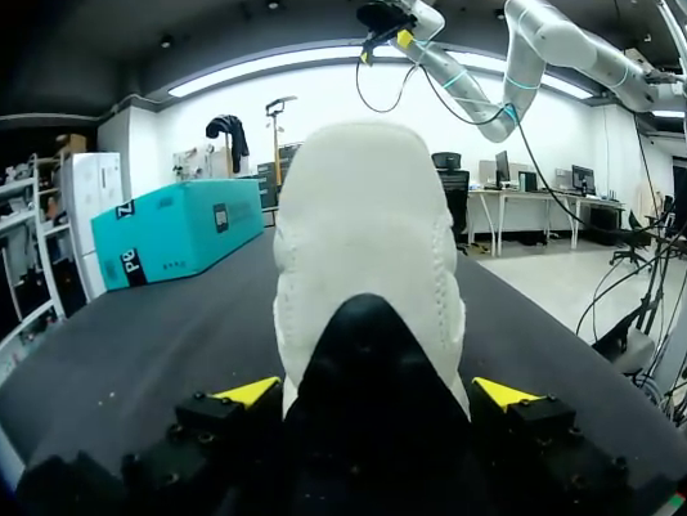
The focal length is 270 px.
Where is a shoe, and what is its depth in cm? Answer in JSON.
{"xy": [364, 223], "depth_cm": 6.6}
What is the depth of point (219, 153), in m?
2.504
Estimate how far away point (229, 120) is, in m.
1.987
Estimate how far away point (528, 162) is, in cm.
303.5
